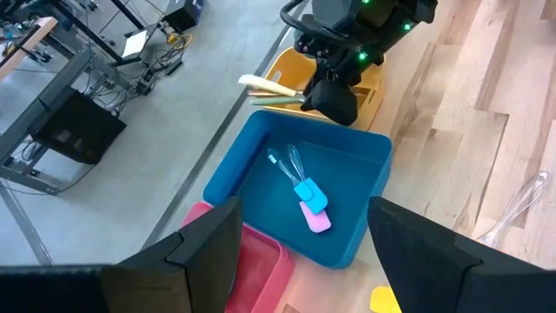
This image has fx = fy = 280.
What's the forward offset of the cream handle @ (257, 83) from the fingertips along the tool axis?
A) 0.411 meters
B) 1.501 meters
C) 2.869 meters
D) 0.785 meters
A)

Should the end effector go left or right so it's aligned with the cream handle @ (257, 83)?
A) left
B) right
A)

